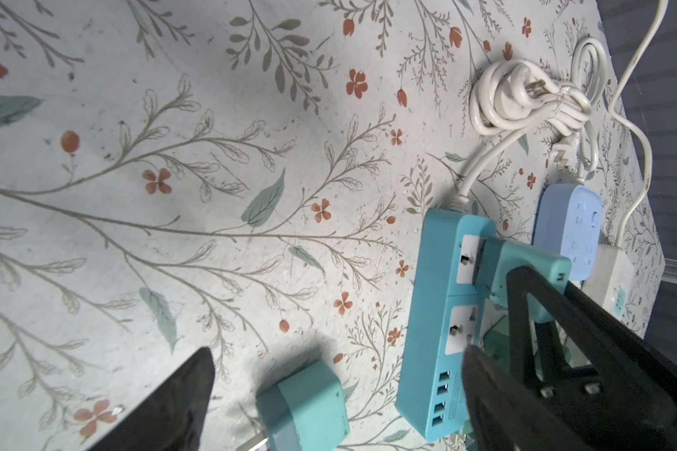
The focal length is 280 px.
gripper right or left of the blue power strip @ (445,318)?
Left
Horizontally, relative to the blue power strip, is the teal plug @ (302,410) left or right in the picture?
Left
As seen in the frame, should the blue power strip be carried up or down to reach the teal plug?
Down
